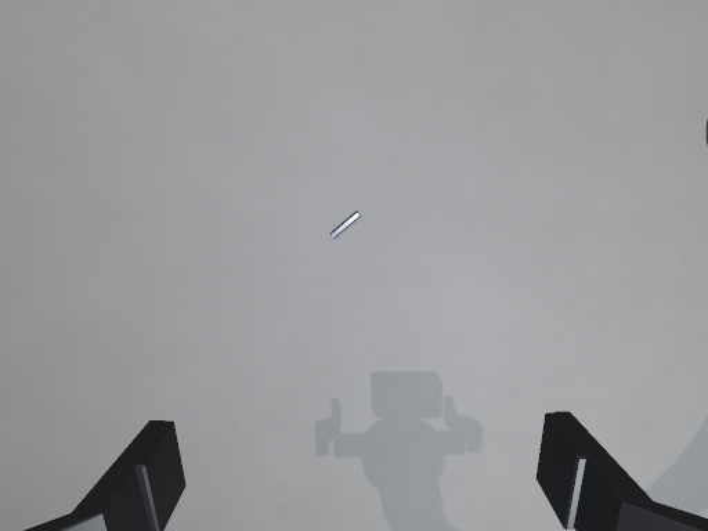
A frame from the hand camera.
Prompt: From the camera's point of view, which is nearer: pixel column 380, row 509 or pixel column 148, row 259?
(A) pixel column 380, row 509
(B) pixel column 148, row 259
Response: B

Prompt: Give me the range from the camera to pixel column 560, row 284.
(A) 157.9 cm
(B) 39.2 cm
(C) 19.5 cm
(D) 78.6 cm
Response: B

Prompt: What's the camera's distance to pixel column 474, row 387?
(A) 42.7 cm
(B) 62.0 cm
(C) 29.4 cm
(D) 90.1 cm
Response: A

